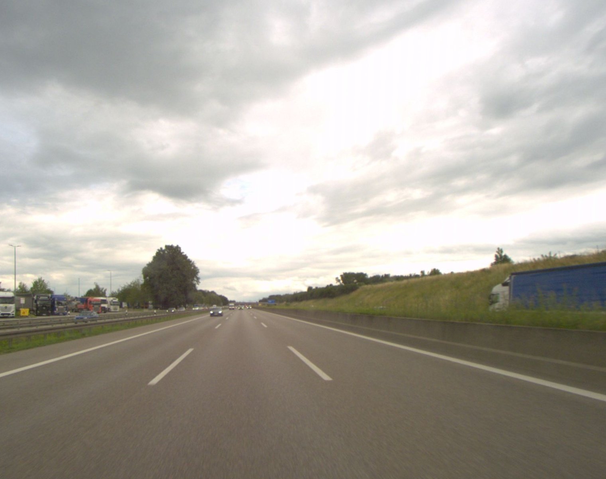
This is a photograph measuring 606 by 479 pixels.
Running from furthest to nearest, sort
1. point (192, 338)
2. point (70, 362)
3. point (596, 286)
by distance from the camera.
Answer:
point (596, 286)
point (192, 338)
point (70, 362)

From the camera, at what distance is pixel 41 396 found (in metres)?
5.74

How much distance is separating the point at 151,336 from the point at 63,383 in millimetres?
12186

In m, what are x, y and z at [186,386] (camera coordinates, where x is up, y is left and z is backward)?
(-3.00, 2.42, -6.85)

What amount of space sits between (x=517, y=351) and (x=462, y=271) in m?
78.0

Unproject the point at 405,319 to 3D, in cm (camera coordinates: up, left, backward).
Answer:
(-324, -395, -1504)

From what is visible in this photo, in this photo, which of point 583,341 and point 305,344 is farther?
point 305,344

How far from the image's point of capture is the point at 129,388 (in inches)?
259

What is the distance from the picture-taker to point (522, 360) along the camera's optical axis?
8426mm

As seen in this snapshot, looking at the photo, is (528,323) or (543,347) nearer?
(543,347)

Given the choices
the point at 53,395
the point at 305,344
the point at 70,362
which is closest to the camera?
the point at 53,395

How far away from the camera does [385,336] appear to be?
50.7 feet

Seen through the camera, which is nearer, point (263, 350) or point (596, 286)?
point (263, 350)

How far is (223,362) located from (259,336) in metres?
8.28

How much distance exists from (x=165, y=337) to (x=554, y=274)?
23624 mm

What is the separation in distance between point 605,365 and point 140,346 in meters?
13.7

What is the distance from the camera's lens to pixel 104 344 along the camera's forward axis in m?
14.5

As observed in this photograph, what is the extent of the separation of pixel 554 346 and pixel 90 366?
36.1 ft

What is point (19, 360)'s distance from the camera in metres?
10.1

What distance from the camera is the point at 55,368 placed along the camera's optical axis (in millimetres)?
8698

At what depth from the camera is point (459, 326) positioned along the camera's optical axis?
36.8 feet

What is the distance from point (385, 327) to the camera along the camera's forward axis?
51.9ft

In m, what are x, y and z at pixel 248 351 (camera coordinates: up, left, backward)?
(-3.92, 1.93, -12.18)
